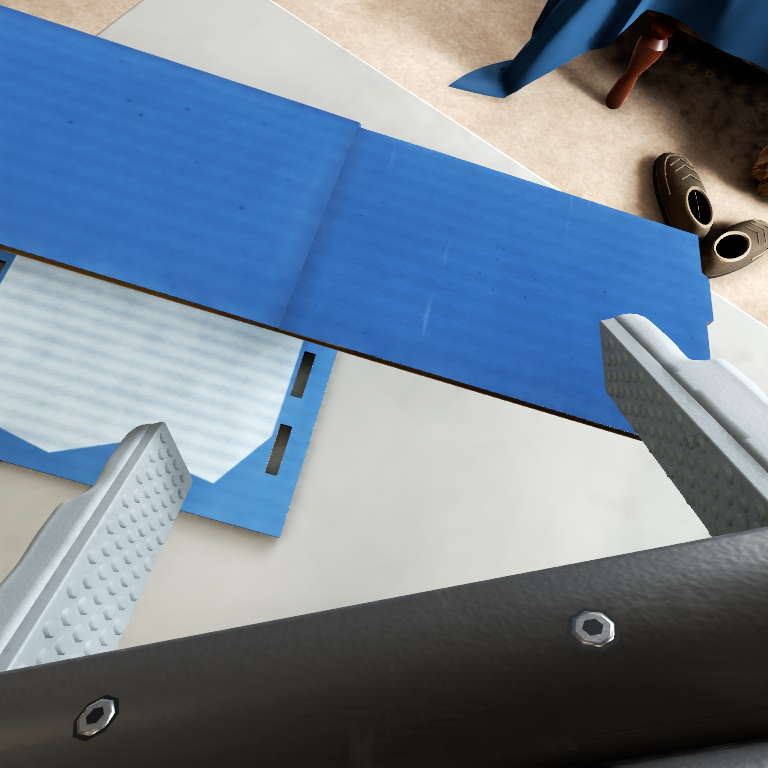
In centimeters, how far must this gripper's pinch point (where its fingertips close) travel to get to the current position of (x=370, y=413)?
14.9

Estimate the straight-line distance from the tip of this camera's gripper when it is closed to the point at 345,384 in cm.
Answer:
15.3

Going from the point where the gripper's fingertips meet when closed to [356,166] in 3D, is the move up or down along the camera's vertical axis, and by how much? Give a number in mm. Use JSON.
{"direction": "up", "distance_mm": 75}

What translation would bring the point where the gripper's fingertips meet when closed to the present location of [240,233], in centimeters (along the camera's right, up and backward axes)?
(-4.0, 4.7, -1.3)

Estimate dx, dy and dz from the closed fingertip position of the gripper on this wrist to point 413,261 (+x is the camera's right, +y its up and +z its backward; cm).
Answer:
(0.9, 4.1, -2.1)

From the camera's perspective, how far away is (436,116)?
1.218 feet

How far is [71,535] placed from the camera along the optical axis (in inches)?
4.53

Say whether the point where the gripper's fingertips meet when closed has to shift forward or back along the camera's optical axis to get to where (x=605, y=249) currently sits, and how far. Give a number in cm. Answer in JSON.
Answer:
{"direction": "forward", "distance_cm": 4.1}

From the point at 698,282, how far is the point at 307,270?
0.128 metres

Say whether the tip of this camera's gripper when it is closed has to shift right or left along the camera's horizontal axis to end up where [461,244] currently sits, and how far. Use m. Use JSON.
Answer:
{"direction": "right", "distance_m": 0.024}

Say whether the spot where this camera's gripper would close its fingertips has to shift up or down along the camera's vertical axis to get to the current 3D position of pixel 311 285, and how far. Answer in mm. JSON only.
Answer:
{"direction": "up", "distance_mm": 32}

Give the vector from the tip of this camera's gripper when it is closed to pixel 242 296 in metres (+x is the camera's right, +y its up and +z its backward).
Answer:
(-0.037, 0.028, -0.003)

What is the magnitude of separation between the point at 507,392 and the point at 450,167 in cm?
8.6

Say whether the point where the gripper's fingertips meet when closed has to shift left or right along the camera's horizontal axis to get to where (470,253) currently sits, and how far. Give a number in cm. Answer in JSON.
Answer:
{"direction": "right", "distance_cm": 2.6}

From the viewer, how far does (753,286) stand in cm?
139.6

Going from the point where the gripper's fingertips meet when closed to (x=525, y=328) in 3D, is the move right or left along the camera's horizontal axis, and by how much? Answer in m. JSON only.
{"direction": "right", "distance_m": 0.041}

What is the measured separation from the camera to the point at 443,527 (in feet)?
0.946

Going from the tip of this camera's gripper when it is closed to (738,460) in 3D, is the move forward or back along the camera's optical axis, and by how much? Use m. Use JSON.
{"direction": "back", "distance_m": 0.063}

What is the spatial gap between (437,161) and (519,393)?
0.089 m

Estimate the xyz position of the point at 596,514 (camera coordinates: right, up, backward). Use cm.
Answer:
(10.8, -6.7, -30.3)
